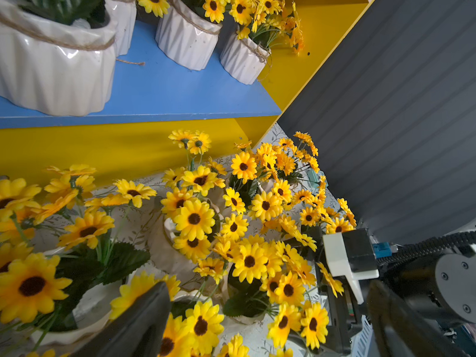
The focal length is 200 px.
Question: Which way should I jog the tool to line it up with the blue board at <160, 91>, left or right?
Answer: Confirmed: left.

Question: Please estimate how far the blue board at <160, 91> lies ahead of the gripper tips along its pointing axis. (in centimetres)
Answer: About 24.3 cm along the axis.

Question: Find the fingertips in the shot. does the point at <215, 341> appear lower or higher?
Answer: The point at <215, 341> is lower in the shot.

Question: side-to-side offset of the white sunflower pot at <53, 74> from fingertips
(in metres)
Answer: Best guess: 0.167 m to the left.

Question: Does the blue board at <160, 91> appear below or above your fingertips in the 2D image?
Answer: The blue board at <160, 91> appears above the fingertips in the 2D image.

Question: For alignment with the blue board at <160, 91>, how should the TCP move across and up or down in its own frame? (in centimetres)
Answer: The gripper should go 15.1 cm to the left and 5.9 cm up.

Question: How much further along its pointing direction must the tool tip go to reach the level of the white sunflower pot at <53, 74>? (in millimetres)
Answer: The white sunflower pot at <53, 74>: 112 mm.

